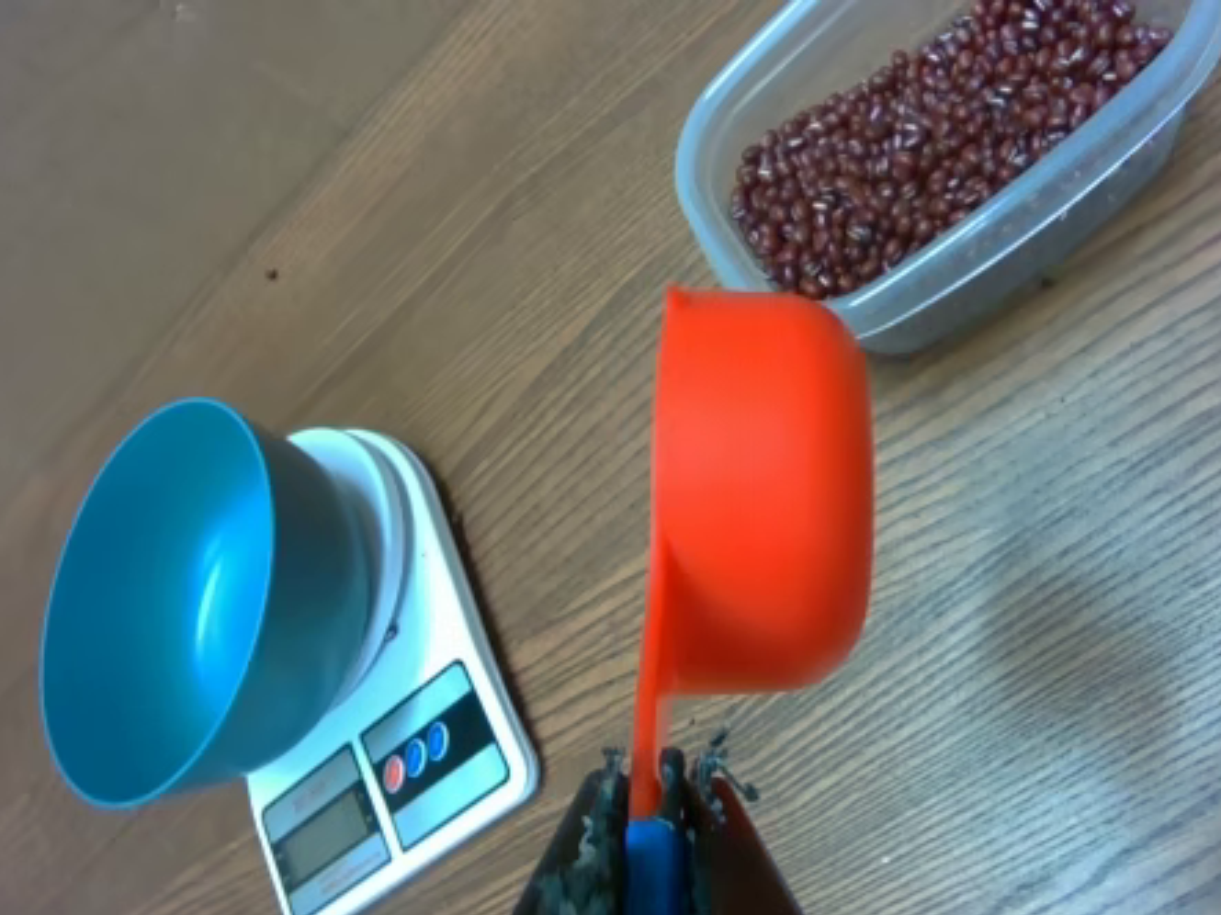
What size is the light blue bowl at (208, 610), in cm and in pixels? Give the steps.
Physical size ≈ 16.0 cm
Edge pixels: (106, 805), (288, 441)
Apparent size = √((288 − 106)² + (805 − 441)²) = 407 px
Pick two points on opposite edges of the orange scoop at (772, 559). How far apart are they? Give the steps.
Physical size ≈ 2.5 cm
Edge pixels: (651, 552), (868, 566)
Apparent size = √((868 − 651)² + (566 − 552)²) = 217 px
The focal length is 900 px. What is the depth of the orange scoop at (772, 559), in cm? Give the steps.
Depth = focal length × physical size / apparent size = 900 × 2.5 / 217 = 10.4 cm
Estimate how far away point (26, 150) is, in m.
0.501
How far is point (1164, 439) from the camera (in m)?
0.273
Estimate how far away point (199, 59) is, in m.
0.497
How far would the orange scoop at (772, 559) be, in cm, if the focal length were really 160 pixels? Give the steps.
Depth = focal length × physical size / apparent size = 160 × 2.5 / 217 = 1.8 cm
